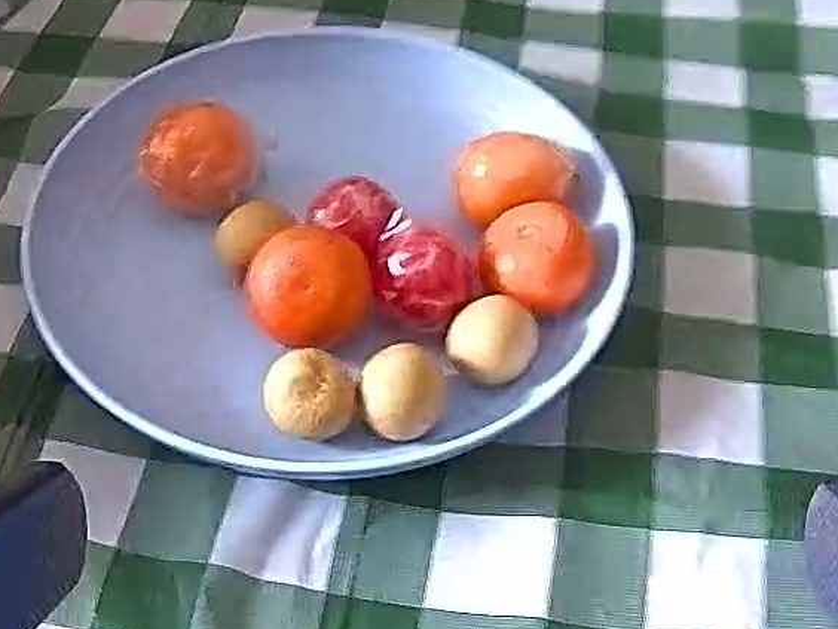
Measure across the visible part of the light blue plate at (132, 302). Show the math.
True size ≈ 19.6 cm
Edge pixels: (23, 254), (632, 254)
Size in pixels = 632 − 23 = 609 px
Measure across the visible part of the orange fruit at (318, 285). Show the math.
True size ≈ 3.9 cm
Edge pixels: (244, 285), (370, 285)
Size in pixels = 370 − 244 = 126 px
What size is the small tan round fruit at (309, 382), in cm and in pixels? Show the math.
True size ≈ 2.6 cm
Edge pixels: (309, 348), (309, 439)
Size in pixels = 439 − 348 = 91 px
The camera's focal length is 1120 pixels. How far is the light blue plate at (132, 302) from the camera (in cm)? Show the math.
Depth = focal length × true size / size in pixels = 1120 × 19.6 / 609 = 36.0 cm
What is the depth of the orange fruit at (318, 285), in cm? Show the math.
Depth = focal length × true size / size in pixels = 1120 × 3.9 / 126 = 34.7 cm
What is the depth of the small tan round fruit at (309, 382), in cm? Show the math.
Depth = focal length × true size / size in pixels = 1120 × 2.6 / 91 = 32.0 cm
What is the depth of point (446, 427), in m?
0.322
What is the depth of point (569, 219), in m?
0.354
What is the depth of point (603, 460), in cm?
32.4
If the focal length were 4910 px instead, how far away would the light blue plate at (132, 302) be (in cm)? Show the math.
Depth = focal length × true size / size in pixels = 4910 × 19.6 / 609 = 158.0 cm
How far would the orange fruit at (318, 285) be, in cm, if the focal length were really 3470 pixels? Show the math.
Depth = focal length × true size / size in pixels = 3470 × 3.9 / 126 = 107.4 cm
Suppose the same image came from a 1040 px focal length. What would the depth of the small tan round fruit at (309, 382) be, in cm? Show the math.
Depth = focal length × true size / size in pixels = 1040 × 2.6 / 91 = 29.7 cm
